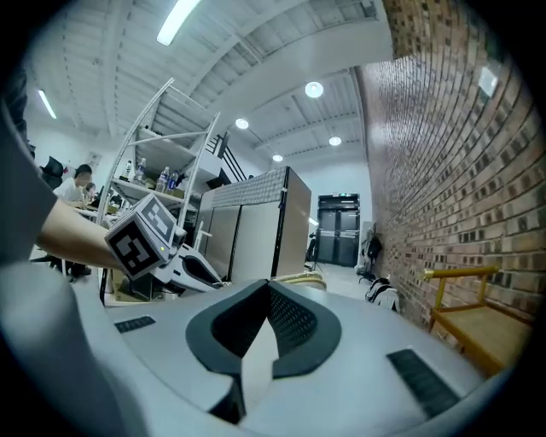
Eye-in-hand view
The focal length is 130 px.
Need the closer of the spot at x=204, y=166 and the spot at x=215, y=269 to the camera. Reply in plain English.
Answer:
Weighing the spot at x=204, y=166 against the spot at x=215, y=269 for camera distance, the nearer is the spot at x=215, y=269.
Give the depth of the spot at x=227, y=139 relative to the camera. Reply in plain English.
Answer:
The depth of the spot at x=227, y=139 is 3.80 meters.
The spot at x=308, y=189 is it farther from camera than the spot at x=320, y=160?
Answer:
No
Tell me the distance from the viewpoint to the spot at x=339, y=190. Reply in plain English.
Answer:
Seen from the camera, the spot at x=339, y=190 lies at a depth of 4.82 meters.
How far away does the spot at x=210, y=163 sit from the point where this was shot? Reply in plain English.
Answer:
The camera is separated from the spot at x=210, y=163 by 3.33 meters.
